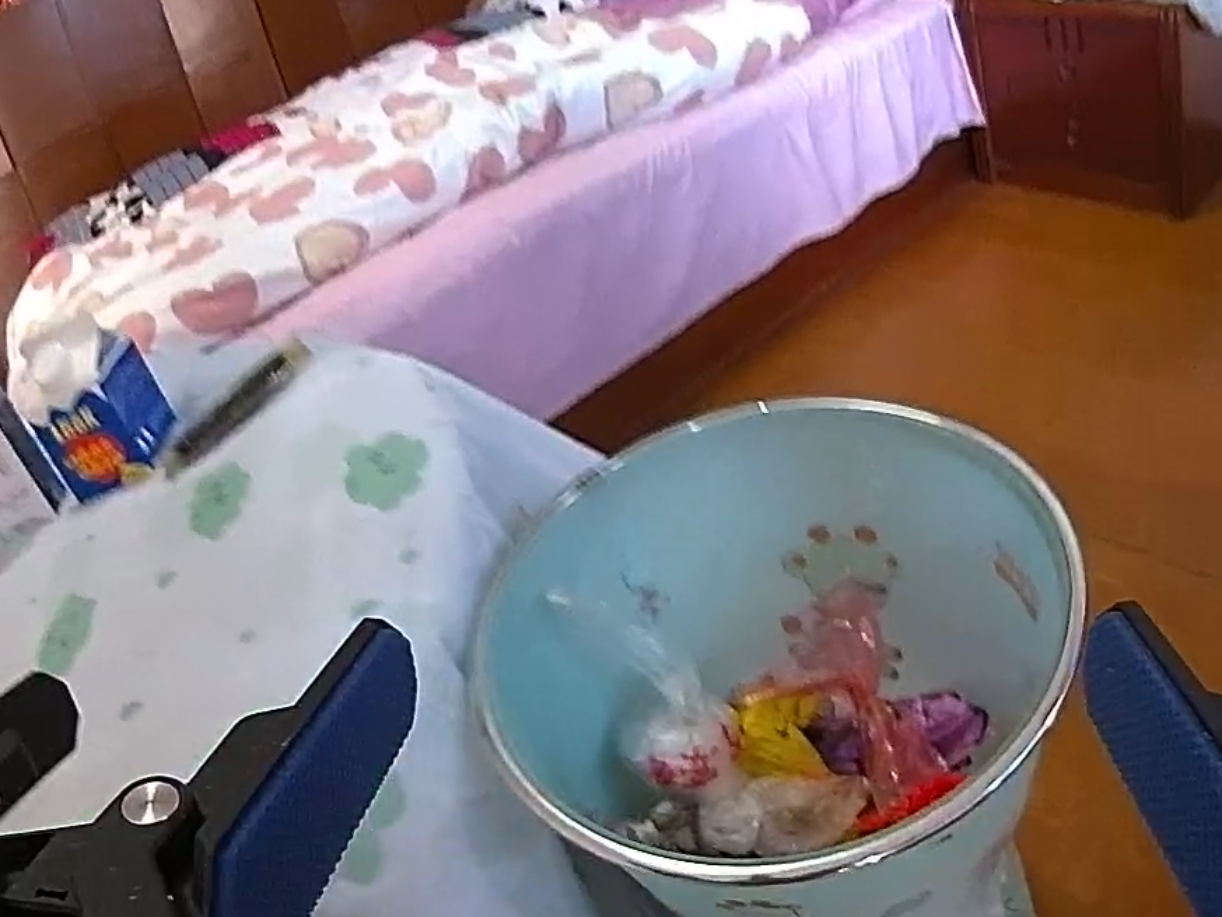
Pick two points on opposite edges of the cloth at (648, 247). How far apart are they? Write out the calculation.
True size ≈ 34.2 cm
Edge pixels: (591, 144), (690, 322)
Apparent size = √((690 − 591)² + (322 − 144)²) = 204 px
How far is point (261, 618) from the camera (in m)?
0.32
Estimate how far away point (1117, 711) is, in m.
0.10
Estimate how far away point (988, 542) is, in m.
0.35
